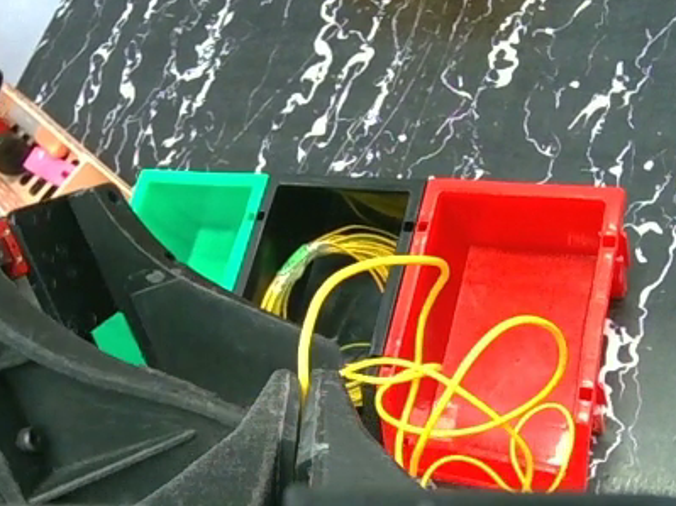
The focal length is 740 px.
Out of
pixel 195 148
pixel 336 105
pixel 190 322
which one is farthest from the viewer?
pixel 195 148

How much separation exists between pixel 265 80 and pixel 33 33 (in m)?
0.391

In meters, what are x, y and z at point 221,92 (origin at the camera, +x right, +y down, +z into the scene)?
(-0.111, -0.151, 0.707)

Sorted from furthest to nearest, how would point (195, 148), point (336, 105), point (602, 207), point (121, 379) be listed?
point (195, 148) → point (336, 105) → point (602, 207) → point (121, 379)

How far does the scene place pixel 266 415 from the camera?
0.112 m

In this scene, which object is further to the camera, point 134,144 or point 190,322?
point 134,144

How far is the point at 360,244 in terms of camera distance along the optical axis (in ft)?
1.748

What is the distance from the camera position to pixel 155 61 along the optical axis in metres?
0.766

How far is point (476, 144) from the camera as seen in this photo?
566 mm

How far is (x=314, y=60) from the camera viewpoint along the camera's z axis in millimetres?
675

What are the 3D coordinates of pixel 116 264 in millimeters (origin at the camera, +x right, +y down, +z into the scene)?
(-84, 5, 277)

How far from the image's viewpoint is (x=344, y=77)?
65.1 cm

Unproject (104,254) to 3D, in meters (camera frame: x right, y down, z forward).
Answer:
(-0.088, 0.001, 0.277)

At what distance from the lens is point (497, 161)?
1.811ft

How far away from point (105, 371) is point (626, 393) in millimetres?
349

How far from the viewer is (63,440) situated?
0.665ft

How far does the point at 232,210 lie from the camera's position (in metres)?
0.588

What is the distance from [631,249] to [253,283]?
0.828 feet

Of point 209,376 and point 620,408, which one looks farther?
point 620,408

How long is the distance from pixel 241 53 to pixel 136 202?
0.726 feet

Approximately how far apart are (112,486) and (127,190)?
0.499 meters

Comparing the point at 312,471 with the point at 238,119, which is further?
the point at 238,119

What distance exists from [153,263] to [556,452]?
282 millimetres
